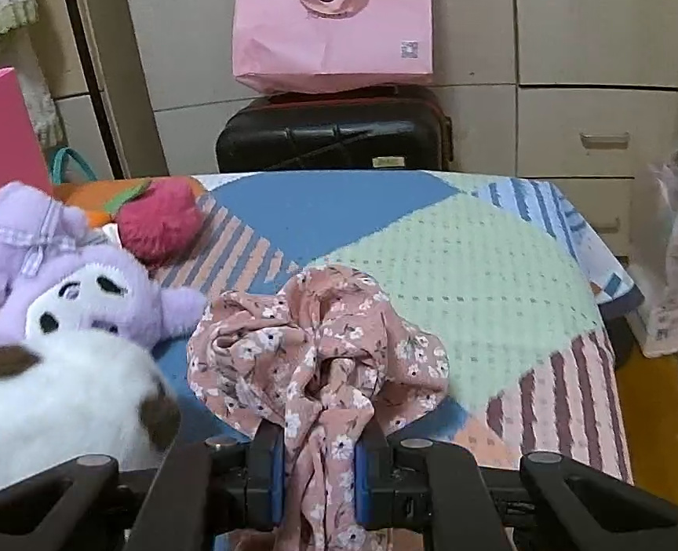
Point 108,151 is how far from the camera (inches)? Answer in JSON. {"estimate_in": 36}
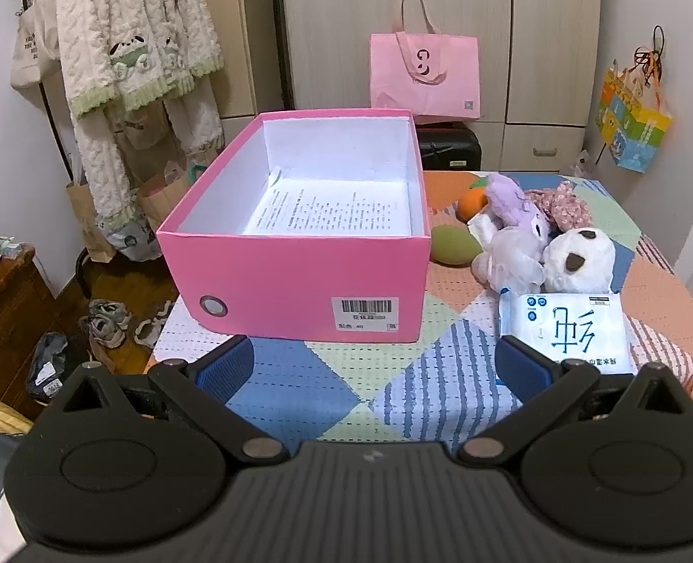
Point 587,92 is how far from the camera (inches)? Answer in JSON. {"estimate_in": 40}
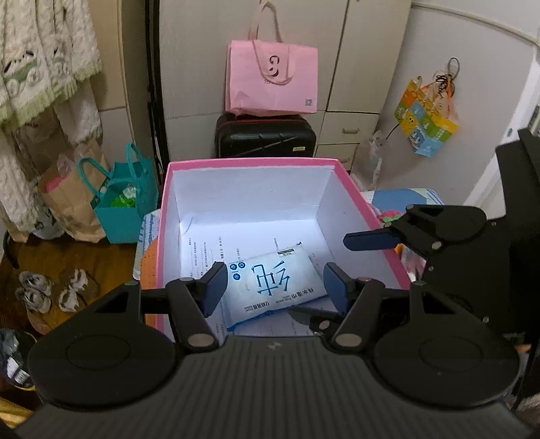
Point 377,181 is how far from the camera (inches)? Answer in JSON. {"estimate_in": 51}
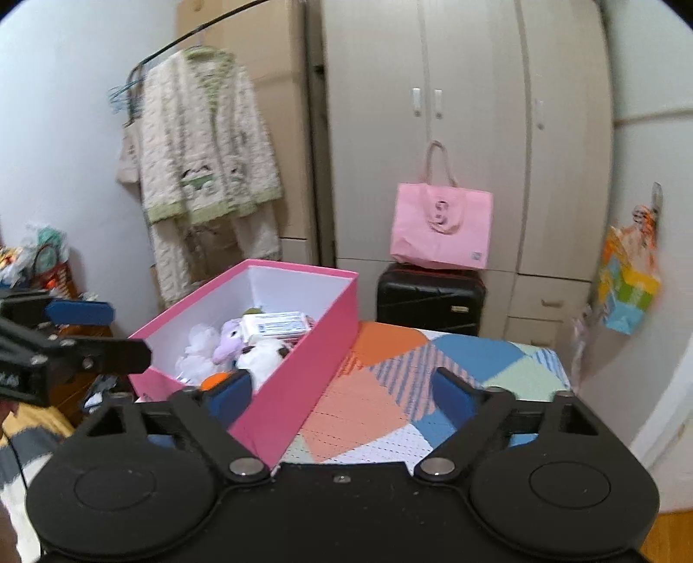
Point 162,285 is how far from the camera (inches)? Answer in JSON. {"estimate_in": 41}
